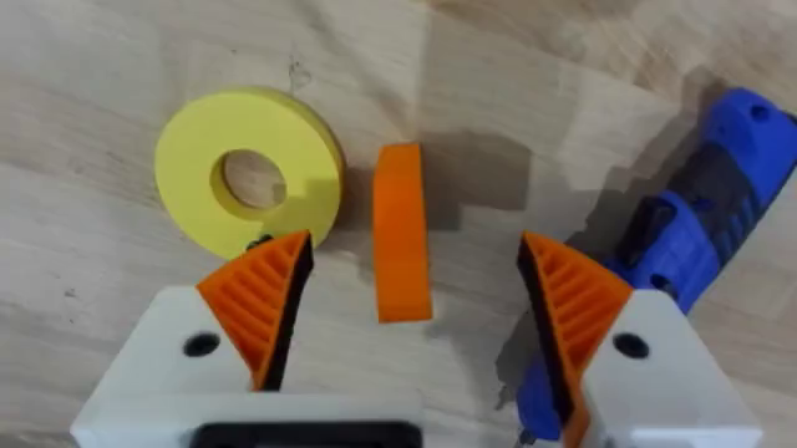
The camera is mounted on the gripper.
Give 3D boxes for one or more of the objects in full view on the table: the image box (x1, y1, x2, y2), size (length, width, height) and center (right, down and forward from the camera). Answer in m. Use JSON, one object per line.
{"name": "orange block", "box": [372, 143, 432, 322], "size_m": [0.042, 0.020, 0.089], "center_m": [0.001, -0.005, 0.195]}

